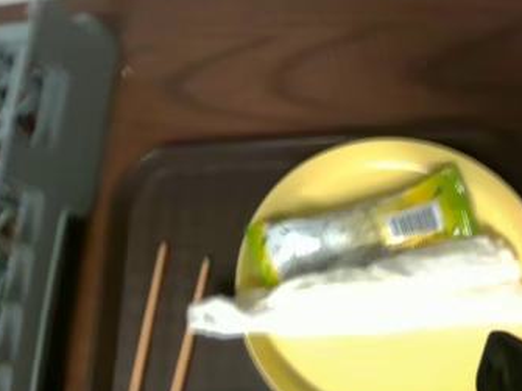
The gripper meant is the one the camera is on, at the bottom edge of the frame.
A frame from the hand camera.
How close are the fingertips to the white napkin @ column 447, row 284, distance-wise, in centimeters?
24 centimeters
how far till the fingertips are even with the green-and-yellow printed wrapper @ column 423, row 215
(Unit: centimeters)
20 centimeters
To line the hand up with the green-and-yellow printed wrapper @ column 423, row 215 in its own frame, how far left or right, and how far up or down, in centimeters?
12 centimeters right / 7 centimeters down
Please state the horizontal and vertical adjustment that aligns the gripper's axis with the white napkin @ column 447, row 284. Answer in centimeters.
13 centimeters right / 10 centimeters down
